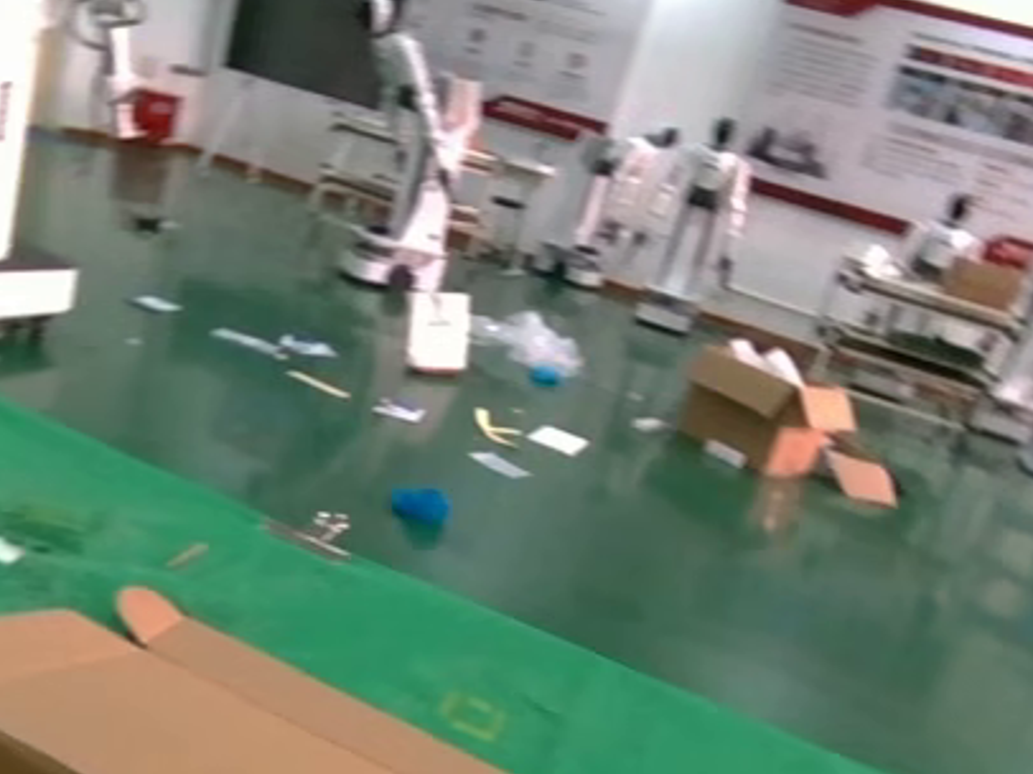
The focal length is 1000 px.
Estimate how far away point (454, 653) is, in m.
0.708
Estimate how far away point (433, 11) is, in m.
6.911
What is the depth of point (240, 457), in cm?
291.6
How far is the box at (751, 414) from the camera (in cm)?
419.6
